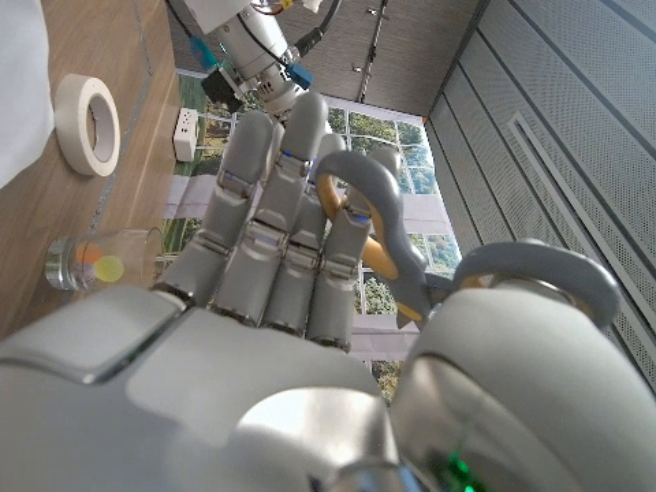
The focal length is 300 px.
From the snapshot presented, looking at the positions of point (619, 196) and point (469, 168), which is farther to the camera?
point (469, 168)

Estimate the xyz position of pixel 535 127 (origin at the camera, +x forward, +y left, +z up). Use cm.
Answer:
(151.1, -101.2, 53.2)

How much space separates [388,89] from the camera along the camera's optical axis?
216.9cm

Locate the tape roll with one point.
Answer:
(89, 125)

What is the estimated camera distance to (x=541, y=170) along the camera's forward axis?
4.784 ft

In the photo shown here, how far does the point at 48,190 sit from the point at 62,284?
0.331 ft

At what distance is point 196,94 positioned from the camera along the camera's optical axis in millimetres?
1037

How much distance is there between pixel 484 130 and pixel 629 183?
2.787ft

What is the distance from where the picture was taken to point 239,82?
1.016ft

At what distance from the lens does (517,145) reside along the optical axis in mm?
1605

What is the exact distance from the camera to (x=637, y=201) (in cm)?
109.2

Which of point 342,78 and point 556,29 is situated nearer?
point 556,29

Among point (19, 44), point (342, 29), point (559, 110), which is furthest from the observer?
point (342, 29)

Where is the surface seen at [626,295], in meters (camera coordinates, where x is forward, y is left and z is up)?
(1.094, -1.072, -0.167)

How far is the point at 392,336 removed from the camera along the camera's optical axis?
27.80 inches

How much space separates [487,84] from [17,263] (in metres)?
2.188

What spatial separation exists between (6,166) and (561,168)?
5.698 feet

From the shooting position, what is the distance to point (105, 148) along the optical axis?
1.465 ft

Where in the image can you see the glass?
[94, 264]
